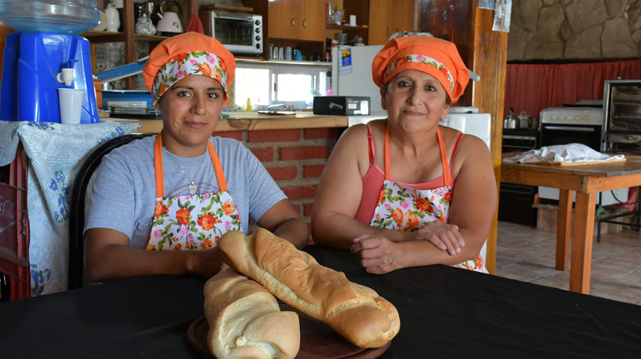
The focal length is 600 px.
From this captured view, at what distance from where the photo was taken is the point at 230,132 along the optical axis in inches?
108

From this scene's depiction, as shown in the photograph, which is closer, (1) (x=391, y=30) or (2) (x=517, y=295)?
(2) (x=517, y=295)

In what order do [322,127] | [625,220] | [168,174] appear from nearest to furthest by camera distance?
[168,174] → [322,127] → [625,220]

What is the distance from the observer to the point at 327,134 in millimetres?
3104

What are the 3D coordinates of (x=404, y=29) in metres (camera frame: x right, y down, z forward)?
(1.20, -2.13, 8.52)

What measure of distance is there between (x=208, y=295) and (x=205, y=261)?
1.11 ft

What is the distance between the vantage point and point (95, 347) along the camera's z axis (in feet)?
2.88

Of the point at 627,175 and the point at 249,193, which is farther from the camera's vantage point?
the point at 627,175

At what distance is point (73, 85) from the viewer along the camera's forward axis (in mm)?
1931

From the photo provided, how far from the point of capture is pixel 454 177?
1.93m

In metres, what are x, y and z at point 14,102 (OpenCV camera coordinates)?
(-0.97, -0.24, 1.89)

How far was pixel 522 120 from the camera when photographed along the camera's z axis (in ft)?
22.9

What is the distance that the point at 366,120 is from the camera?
125 inches

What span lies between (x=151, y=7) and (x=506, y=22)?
381 cm

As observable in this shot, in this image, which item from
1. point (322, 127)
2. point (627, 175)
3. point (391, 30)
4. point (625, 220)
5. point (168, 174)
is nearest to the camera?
point (168, 174)

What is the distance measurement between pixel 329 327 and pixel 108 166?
906mm

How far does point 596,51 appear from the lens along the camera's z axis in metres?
7.31

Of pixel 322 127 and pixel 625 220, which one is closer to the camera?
pixel 322 127

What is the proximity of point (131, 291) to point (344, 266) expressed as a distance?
0.48m

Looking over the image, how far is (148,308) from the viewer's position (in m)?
1.05

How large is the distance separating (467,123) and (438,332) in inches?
93.8

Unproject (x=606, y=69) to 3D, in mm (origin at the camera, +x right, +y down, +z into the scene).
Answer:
(3415, -1312, 7164)

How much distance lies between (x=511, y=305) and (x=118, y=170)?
1037mm
